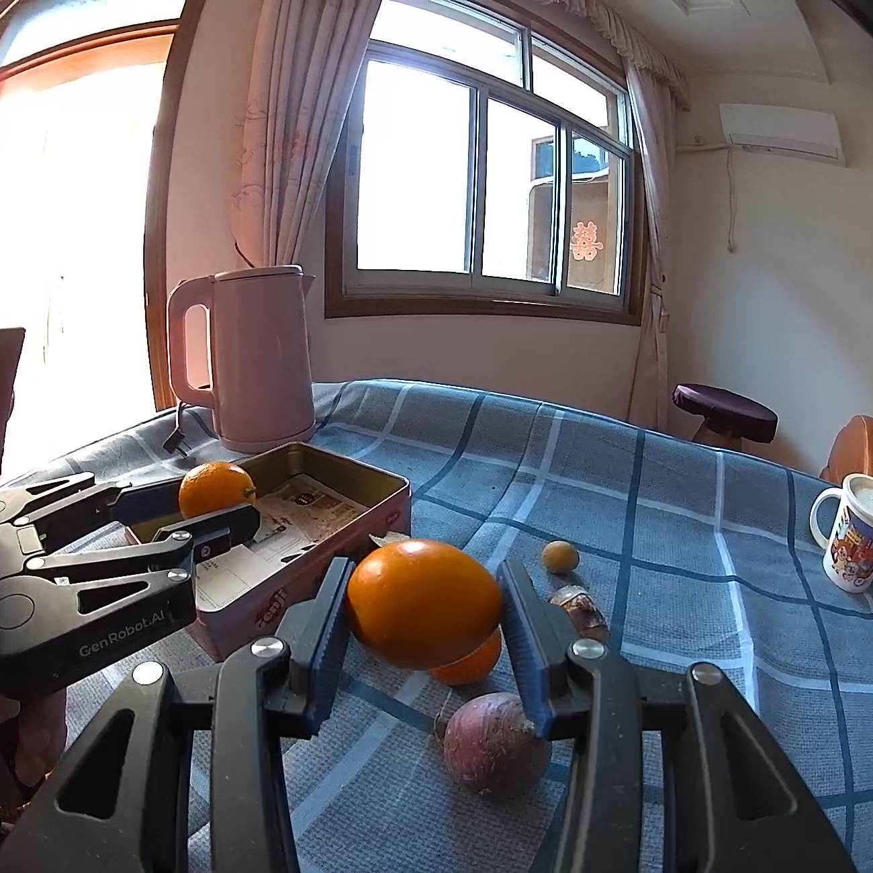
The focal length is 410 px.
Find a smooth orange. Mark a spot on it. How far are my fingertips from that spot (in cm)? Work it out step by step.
Where the fingertips would meet: pixel (427, 576), depth ≈ 12.9 cm
Smooth orange: pixel (424, 604), depth ≈ 9.1 cm
Ahead = object depth - fingertip depth = 9.1 - 12.9 = -3.8 cm
Right of the fingertips ≈ -0.1 cm
Down from the fingertips ≈ -0.4 cm
Straight-line distance = √(ahead² + right² + down²) = √((-3.8)² + (-0.1)² + (-0.4)²) = 3.8 cm
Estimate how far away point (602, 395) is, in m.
2.111
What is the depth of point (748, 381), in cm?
182.4
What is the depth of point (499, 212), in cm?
148.8
